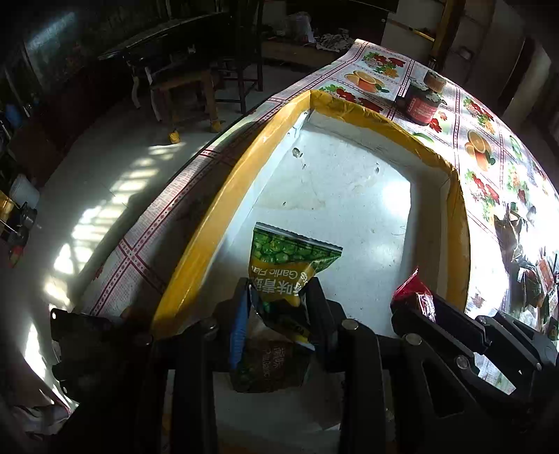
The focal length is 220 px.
Input: Depth estimate for the red packet located at (414, 295), please.
Output: 0.10 meters
Input: Depth estimate for the red label located at (421, 105), please.
Output: 0.23 meters
Input: Depth estimate for the surface at (386, 268), please.
Output: 0.16 meters
Input: Depth estimate for the surface at (198, 138), please.
Output: 1.28 meters
Input: Depth estimate for the surface at (121, 98), please.
Output: 1.62 meters
Input: Depth estimate for the surface at (260, 332), please.
Output: 0.11 meters
Input: Give me the direct distance from the red label located at (421, 105) to the surface at (154, 107).
Output: 1.71 meters
Input: I want to know how far the surface at (158, 127) is from the camera.
Output: 1.34 meters
